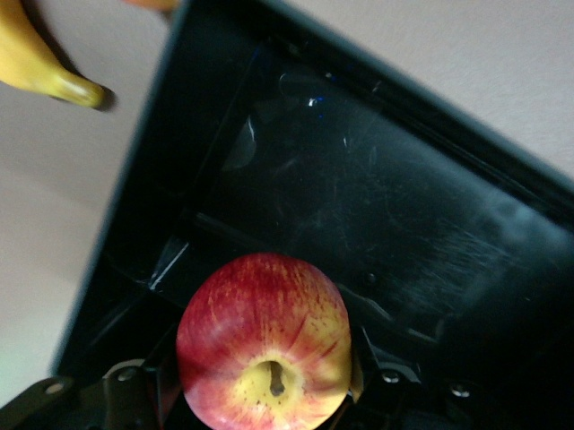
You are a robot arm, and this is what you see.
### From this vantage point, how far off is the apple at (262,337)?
Around 12.3 centimeters.

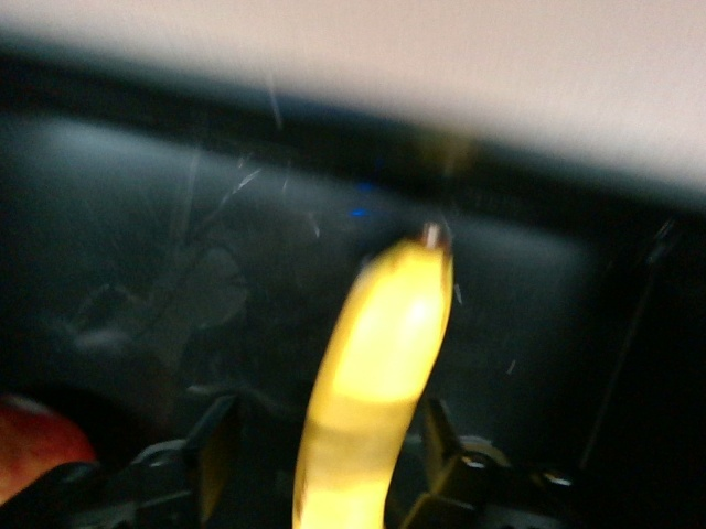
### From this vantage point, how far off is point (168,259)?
Around 17.6 centimeters.

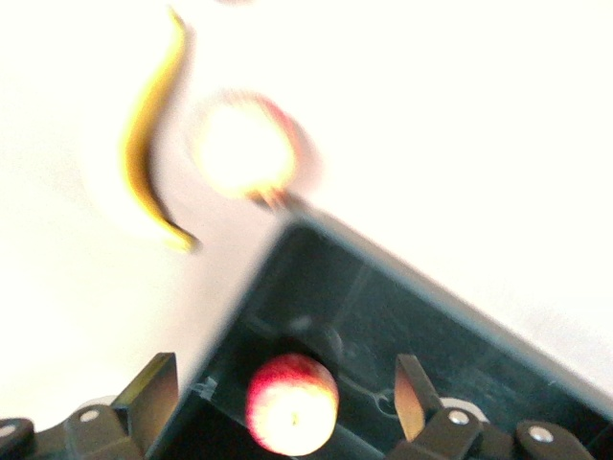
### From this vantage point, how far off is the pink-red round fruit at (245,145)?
Around 24.2 centimeters.

